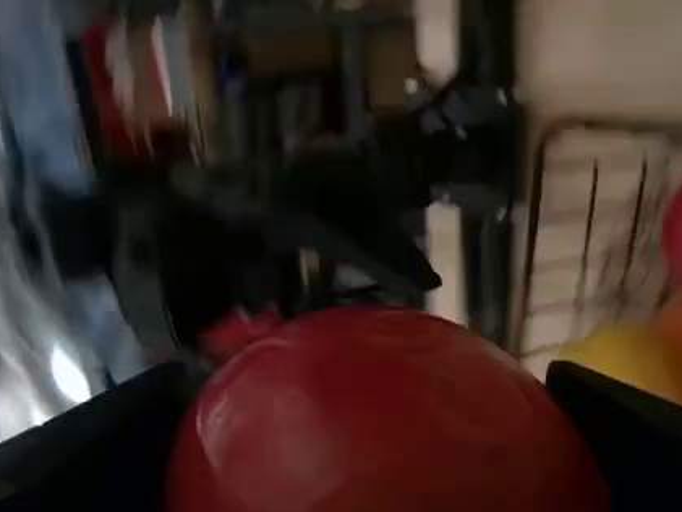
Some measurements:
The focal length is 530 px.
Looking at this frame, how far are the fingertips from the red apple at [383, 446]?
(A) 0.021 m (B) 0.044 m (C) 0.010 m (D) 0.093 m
(B) 0.044 m
